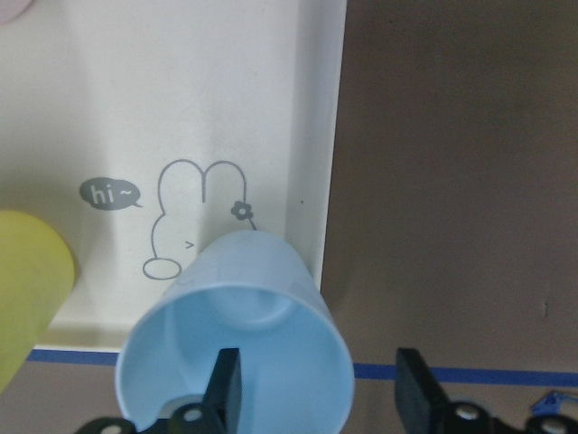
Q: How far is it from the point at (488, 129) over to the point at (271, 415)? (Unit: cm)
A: About 16.0 cm, straight-line.
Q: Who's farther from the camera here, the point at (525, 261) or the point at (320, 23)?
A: Farther: the point at (525, 261)
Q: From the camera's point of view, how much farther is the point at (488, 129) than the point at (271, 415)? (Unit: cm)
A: 3.3 cm, approximately.
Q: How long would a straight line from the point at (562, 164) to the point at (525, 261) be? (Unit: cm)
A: Somewhere around 5.2 cm.
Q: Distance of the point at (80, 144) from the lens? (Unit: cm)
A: Its depth is about 19.3 cm.
